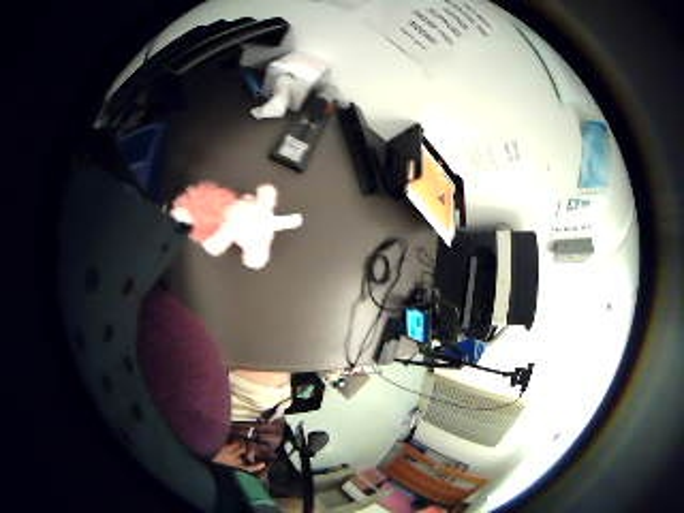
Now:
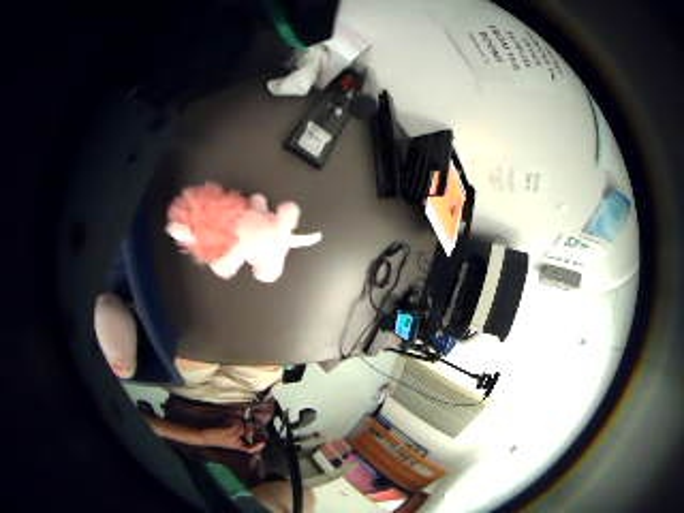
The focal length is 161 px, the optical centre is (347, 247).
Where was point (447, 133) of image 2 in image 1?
[416, 128]
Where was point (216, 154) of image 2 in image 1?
[215, 167]
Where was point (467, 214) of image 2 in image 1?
[459, 203]
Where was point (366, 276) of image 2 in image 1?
[363, 273]
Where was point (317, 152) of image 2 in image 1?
[298, 158]
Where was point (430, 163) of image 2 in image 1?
[405, 154]
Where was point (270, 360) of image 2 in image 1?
[271, 363]
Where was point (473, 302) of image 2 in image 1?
[490, 297]
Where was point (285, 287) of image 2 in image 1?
[278, 281]
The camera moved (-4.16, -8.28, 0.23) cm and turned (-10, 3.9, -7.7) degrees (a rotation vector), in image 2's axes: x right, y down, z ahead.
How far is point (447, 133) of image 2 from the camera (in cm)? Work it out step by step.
Match in image 1: (416, 128)
Lens distortion: too large to triangulate
Estimated depth ≈ 33.9 cm
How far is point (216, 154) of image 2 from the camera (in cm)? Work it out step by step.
Match in image 1: (215, 167)
Lens distortion: too large to triangulate
Estimated depth ≈ 18.2 cm
